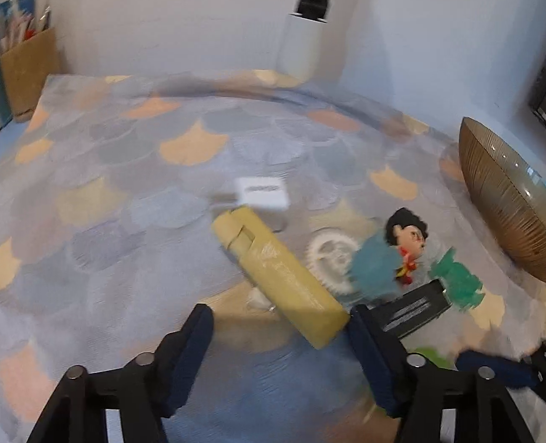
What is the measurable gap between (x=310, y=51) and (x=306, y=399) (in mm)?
284

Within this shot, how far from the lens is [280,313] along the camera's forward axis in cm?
13.0

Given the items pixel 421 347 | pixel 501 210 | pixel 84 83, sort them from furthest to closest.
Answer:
pixel 84 83 > pixel 501 210 > pixel 421 347

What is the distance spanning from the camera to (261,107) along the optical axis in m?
0.233

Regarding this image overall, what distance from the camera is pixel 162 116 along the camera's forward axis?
0.721 ft

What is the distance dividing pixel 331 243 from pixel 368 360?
8.1 centimetres

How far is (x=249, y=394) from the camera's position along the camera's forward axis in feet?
0.327

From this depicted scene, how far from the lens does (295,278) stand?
115 mm

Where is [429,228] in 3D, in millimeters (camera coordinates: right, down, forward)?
(139, 4, 199)

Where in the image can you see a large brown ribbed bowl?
(509, 209)

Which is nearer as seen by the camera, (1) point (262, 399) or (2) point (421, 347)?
(1) point (262, 399)

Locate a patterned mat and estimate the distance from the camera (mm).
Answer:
(113,212), 149 mm

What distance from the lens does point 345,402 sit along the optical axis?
4.02 inches

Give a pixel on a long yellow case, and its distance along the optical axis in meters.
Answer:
(277, 280), 0.115 meters

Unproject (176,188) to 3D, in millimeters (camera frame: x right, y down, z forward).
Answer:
(-67, -23, 171)

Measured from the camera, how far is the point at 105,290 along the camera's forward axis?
0.116 metres

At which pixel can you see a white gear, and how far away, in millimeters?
[330,262], 142 millimeters

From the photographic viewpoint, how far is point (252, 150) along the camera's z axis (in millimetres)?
196

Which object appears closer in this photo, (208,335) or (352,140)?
(208,335)

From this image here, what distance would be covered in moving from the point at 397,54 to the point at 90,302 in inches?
16.83

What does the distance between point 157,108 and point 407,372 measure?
0.281m

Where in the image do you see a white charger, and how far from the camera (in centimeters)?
[263, 191], 14.9 centimeters
